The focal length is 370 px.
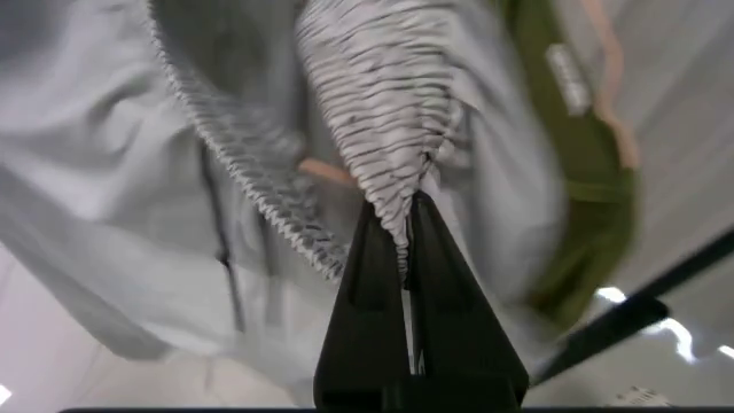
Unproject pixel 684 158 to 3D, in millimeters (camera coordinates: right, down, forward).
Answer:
(749, -109, 840)

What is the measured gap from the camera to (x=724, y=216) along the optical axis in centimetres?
87.0

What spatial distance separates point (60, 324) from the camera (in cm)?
100.1

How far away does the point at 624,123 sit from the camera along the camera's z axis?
0.854 metres

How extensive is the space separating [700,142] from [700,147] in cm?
1.3

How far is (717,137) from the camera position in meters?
0.780

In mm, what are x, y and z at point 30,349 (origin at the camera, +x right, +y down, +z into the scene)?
(-875, 379, 952)

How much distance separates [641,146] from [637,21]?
292 millimetres

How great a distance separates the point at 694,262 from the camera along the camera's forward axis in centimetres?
39.1

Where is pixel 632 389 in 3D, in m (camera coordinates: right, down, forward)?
(0.523, 0.357, 0.698)

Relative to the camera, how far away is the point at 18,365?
92.4 cm

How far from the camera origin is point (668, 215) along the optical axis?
939mm

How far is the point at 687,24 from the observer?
68.9 centimetres

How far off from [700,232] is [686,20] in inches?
21.35

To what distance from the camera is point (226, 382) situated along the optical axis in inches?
38.21
